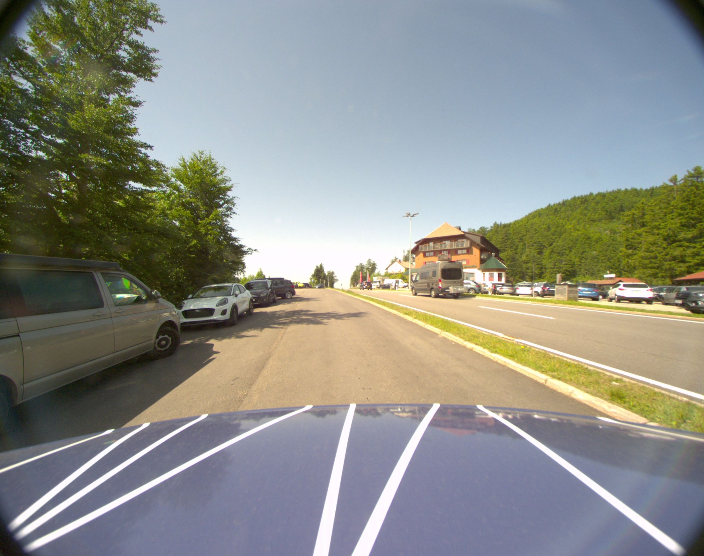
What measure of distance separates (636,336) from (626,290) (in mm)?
18453

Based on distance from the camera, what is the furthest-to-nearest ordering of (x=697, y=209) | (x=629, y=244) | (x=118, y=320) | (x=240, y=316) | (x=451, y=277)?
(x=629, y=244) → (x=697, y=209) → (x=451, y=277) → (x=240, y=316) → (x=118, y=320)

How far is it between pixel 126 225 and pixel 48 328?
7.42 m

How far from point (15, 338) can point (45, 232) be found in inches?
231

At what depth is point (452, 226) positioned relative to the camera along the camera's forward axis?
6955 cm

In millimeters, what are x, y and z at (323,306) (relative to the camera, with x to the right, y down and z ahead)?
(-1760, 1503, 14285)

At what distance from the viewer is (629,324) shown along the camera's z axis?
7.76 meters

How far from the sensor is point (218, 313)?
319 inches

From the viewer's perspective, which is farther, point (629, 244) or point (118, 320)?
point (629, 244)

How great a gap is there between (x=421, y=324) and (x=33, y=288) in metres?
7.82

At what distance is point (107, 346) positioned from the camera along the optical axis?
3.90 metres

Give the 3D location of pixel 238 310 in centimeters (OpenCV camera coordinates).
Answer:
(-445, 114, 957)

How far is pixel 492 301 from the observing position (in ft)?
53.1

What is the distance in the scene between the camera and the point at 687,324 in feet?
25.3

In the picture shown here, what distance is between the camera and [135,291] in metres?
4.69

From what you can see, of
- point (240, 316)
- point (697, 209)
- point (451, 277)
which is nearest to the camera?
point (240, 316)

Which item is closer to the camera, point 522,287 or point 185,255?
point 185,255

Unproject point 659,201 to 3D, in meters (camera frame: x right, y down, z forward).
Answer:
(52.26, -13.64, 42.28)

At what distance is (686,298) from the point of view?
9.61 m

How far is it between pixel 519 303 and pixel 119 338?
17085 mm

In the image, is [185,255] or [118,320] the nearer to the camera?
[118,320]

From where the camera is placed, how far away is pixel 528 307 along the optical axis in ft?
40.5

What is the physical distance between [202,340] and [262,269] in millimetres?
54538
